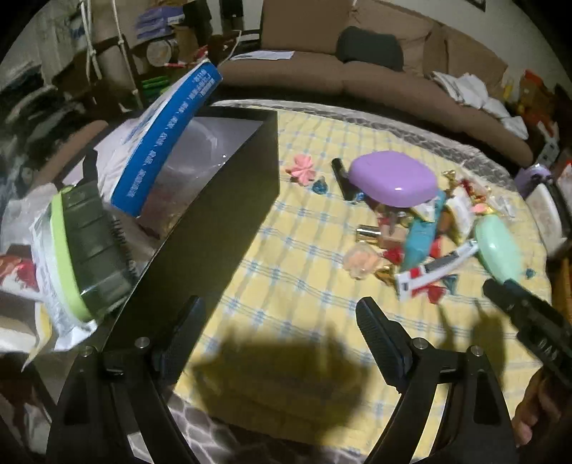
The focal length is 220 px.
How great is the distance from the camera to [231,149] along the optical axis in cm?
24.0

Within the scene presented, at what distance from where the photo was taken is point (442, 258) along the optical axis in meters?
0.21

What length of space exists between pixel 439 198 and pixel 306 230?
0.658 ft

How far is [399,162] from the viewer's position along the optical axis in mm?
275

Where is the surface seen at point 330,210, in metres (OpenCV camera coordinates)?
(0.063, -0.034, 0.273)

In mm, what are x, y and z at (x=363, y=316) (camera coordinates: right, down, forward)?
(40, 39, 97)

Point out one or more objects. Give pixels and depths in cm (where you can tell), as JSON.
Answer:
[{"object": "purple case", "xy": [393, 178], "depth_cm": 24.8}, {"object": "white container", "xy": [547, 214]}, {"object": "mint green case", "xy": [497, 246]}, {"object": "pink bow", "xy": [302, 168], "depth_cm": 28.8}, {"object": "teal packet", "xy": [420, 239], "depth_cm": 22.5}, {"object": "bag", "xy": [82, 250]}]

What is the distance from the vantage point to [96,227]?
99 millimetres

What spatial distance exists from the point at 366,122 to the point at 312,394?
19.78 inches

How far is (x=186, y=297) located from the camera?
0.15 metres

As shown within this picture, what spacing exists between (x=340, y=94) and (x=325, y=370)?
993 millimetres

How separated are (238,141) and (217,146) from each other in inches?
1.17

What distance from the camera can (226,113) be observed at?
0.21m

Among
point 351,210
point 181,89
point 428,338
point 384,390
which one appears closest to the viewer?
point 181,89

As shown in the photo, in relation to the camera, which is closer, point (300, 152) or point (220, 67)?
point (300, 152)

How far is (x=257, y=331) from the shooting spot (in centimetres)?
19.4

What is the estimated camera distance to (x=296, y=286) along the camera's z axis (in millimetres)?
220
